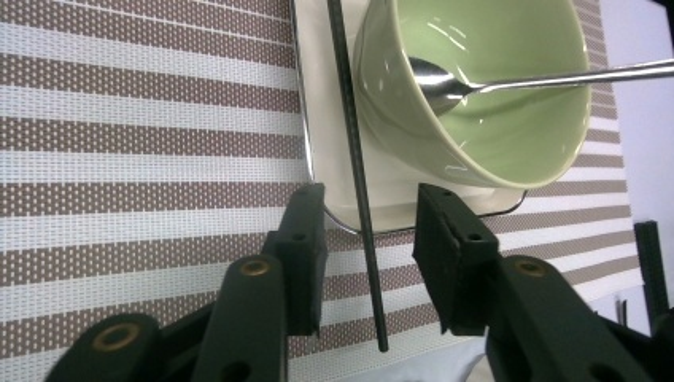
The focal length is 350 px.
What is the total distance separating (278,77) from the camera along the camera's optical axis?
0.540 feet

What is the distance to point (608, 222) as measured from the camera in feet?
0.96

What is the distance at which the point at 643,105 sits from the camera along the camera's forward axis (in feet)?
1.14

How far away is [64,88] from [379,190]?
139mm

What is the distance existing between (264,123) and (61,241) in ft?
0.29

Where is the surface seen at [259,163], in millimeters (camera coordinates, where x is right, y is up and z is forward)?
(-35, 13, 156)

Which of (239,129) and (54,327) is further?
(239,129)

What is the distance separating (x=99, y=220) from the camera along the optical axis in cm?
12.5

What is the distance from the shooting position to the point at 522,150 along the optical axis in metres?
0.17

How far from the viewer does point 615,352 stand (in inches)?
1.96

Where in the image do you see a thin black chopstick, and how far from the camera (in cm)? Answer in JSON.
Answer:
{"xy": [355, 159], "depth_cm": 15.4}

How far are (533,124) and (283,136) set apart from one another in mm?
130

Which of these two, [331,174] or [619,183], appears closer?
[331,174]

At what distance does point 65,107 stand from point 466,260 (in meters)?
0.14

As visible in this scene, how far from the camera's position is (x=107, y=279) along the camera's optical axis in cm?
12.5

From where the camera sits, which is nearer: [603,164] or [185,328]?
[185,328]

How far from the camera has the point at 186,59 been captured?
0.477ft

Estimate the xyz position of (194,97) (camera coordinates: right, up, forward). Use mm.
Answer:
(-60, 39, 145)
